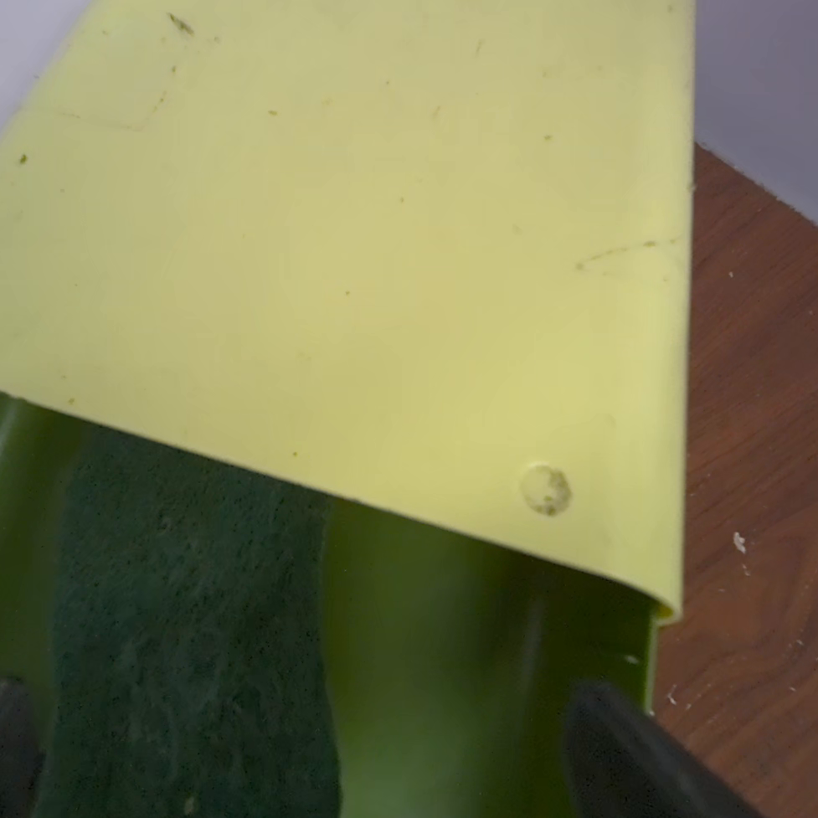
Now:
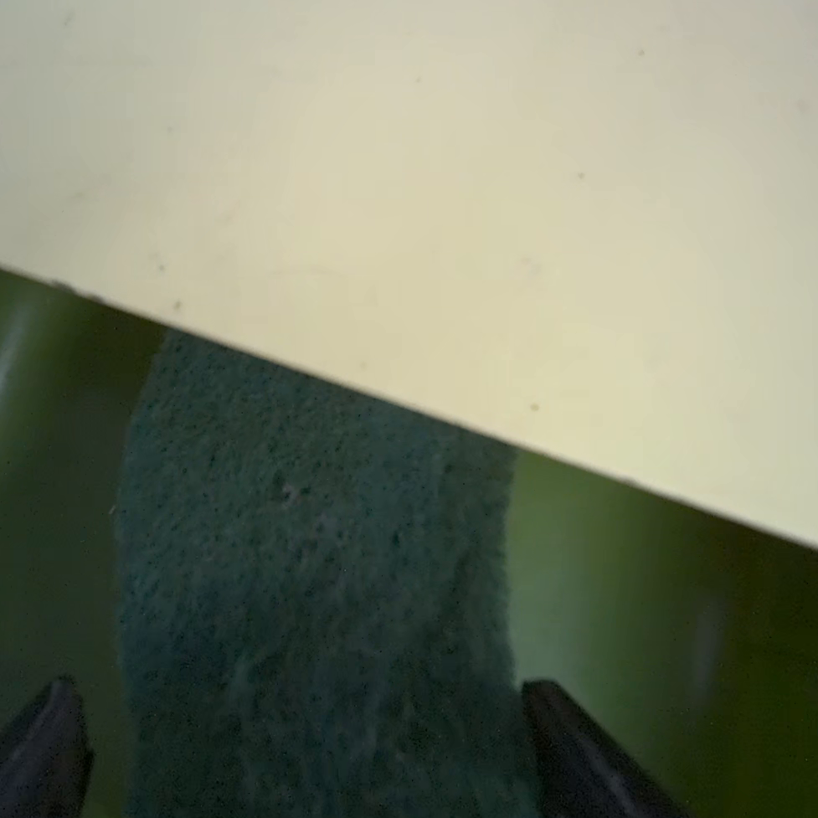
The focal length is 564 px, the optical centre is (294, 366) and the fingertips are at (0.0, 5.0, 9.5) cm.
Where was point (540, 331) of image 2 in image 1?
[310, 399]
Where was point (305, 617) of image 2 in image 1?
[175, 611]
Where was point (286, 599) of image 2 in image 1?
[163, 599]
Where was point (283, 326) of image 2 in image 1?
[137, 410]
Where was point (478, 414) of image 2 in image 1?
[257, 461]
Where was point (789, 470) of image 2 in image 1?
[468, 488]
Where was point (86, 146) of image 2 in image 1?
[26, 298]
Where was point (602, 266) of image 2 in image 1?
[359, 350]
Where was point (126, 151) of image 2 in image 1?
[50, 300]
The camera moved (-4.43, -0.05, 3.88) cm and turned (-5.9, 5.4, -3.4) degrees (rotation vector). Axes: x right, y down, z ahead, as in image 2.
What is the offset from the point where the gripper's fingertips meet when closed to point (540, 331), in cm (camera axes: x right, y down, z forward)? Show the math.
Match in image 1: (310, 399)
Lens distortion: small
Corrected for the turn = (310, 399) rotated by (5.9, -5.4, 3.4) degrees = (257, 340)
Disparity in x = 257 − 540 = -283 px
Pixels from centre = 257 − 294 = -37 px
Depth = (focal length × move right − pixels from centre × move ahead) ÷ disparity = (564 × (-4.43) − (-37) × 3.88) ÷ (-283) = (-2498.52 − (-143.56)) ÷ (-283) = -2354.96 ÷ (-283) = 8.3 cm
Right of the camera = (x − centre x) × depth ÷ focal length = (540 − 294) × 8.3 ÷ 564 = 3.6 cm
Down from the camera = (y − centre y) × depth ÷ focal length = (331 − 366) × 8.3 ÷ 564 = -0.5 cm
From the fingertips = (right, down, depth) − fingertips = (3.6, -0.5, 8.3) − (0.0, 5.0, 9.5) = (3.6, -5.5, -1.2) cm
If I closed now, would that point be between the fingertips? no
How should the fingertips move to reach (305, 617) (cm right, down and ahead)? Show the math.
Match in image 1: (175, 611)
Lens distortion: small
Corrected for the turn = (175, 611) rotated by (5.9, -5.4, 3.4) degrees = (111, 541)
Disparity in x = 111 − 305 = -194 px
Pixels from centre = 111 − 294 = -183 px
Depth = (focal length × move right − pixels from centre × move ahead) ÷ disparity = (564 × (-4.43) − (-183) × 3.88) ÷ (-194) = (-2498.52 − (-710.04)) ÷ (-194) = -1788.48 ÷ (-194) = 9.2 cm
Right of the camera ≈ 0.2 cm
Down from the camera ≈ 3.8 cm
From the fingertips = (right, down, depth) − fingertips = (0.2, 3.8, 9.2) − (0.0, 5.0, 9.5) = (0.2, -1.2, -0.3) cm
If I closed now, would that point be between the fingertips? maybe
